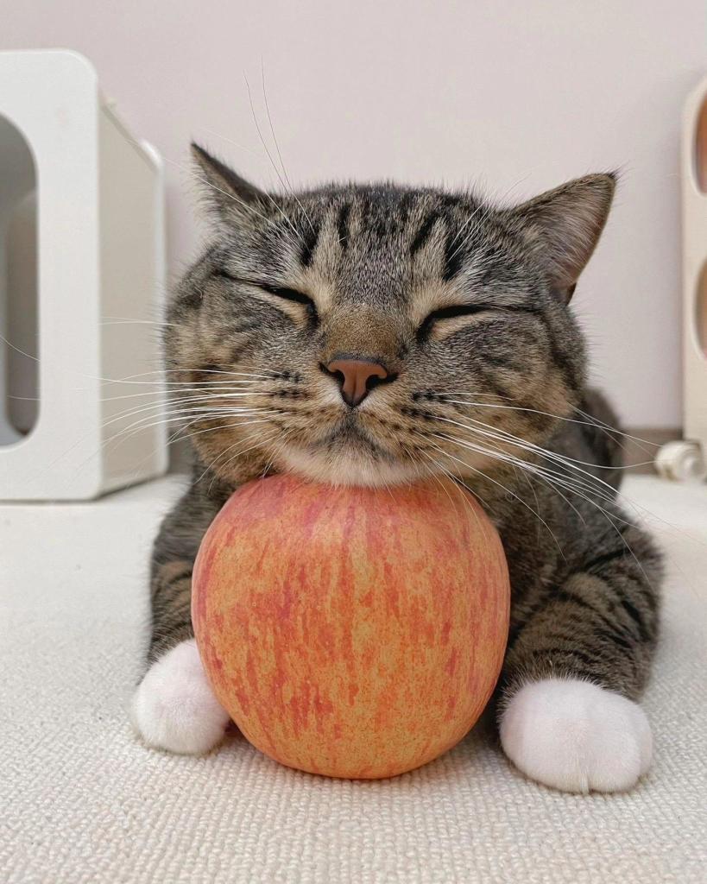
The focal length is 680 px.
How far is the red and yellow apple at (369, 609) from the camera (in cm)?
17.5
